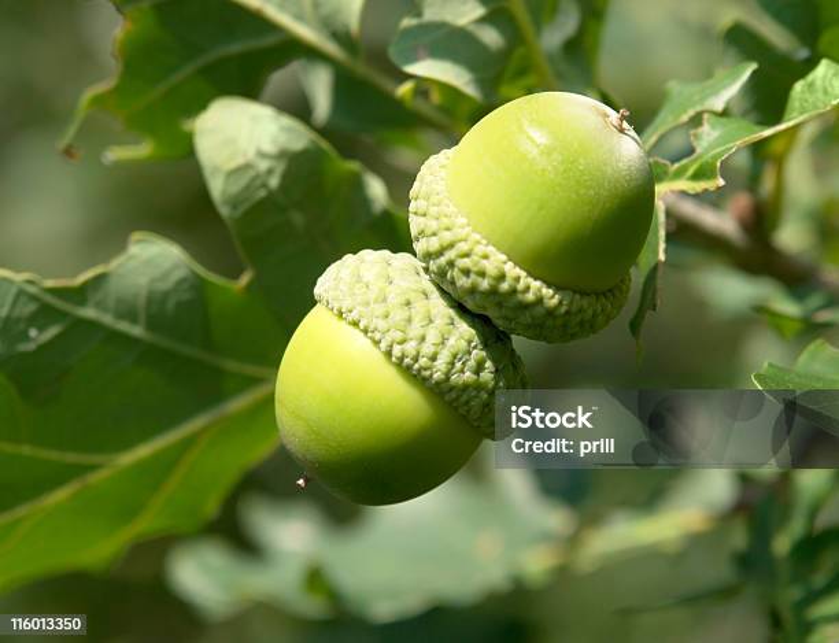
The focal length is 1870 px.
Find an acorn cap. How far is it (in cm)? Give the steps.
Position in the image: (496, 270)
Edges: (409, 210), (592, 333)
Span in the image = √((592 − 409)² + (333 − 210)²) = 220 px
Physical span ≈ 1.8 cm
Depth = focal length × physical span ÷ span in the image = 1870 × 1.8 ÷ 220 = 15.3 cm
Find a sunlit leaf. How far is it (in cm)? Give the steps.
Position in the image: (288, 199)
Edges: (211, 106), (335, 259)
Span in the image = √((335 − 211)² + (259 − 106)²) = 197 px
Physical span ≈ 1.9 cm
Depth = focal length × physical span ÷ span in the image = 1870 × 1.9 ÷ 197 = 18.0 cm
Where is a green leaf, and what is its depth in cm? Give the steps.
Position in the image: (379, 553)
Edges: (170, 577), (565, 528)
Span in the image = √((565 − 170)² + (577 − 528)²) = 398 px
Physical span ≈ 5.4 cm
Depth = focal length × physical span ÷ span in the image = 1870 × 5.4 ÷ 398 = 25.4 cm
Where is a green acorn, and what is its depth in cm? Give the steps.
Position in the image: (388, 380)
Edges: (358, 501), (418, 262)
Span in the image = √((418 − 358)² + (501 − 262)²) = 246 px
Physical span ≈ 2.0 cm
Depth = focal length × physical span ÷ span in the image = 1870 × 2.0 ÷ 246 = 15.2 cm
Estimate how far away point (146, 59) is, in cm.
19.2
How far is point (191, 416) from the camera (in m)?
0.19
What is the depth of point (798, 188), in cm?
26.0
